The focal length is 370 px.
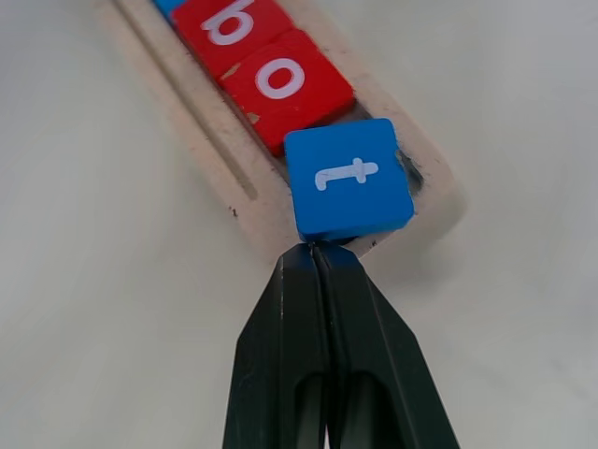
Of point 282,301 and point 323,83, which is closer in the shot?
point 282,301

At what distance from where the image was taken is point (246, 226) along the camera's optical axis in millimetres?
110

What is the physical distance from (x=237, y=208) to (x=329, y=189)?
0.101 feet

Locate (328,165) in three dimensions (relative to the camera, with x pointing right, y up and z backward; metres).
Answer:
(0.009, 0.016, -0.097)

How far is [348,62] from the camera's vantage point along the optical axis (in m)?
0.12

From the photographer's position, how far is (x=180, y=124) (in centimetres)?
12.1

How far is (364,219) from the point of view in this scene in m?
0.09

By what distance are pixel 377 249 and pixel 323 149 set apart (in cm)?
3.8

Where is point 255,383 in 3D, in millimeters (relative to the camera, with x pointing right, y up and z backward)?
(-6, -25, -57)

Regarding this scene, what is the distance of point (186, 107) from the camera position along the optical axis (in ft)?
0.40

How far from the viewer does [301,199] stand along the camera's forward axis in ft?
0.32

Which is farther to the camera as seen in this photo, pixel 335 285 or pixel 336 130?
pixel 336 130

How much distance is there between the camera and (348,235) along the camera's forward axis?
9.8 cm

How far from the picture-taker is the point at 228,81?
0.12m

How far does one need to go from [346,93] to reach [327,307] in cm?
7.1

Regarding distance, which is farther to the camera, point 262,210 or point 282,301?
point 262,210

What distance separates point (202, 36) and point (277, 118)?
0.136ft

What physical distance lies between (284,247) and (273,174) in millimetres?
23

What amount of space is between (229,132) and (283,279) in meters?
0.06

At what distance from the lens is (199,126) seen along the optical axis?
0.12 m

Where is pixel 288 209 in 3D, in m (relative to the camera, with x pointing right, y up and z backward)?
(-0.001, 0.005, -0.109)
